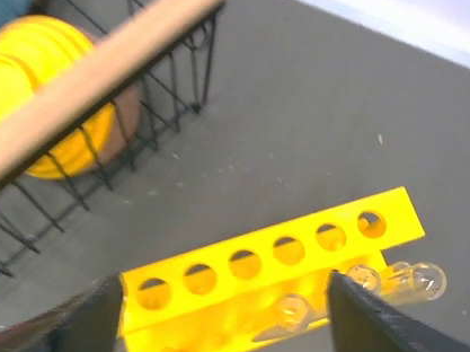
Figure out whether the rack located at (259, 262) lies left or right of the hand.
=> right
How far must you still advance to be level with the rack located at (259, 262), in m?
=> 0.096
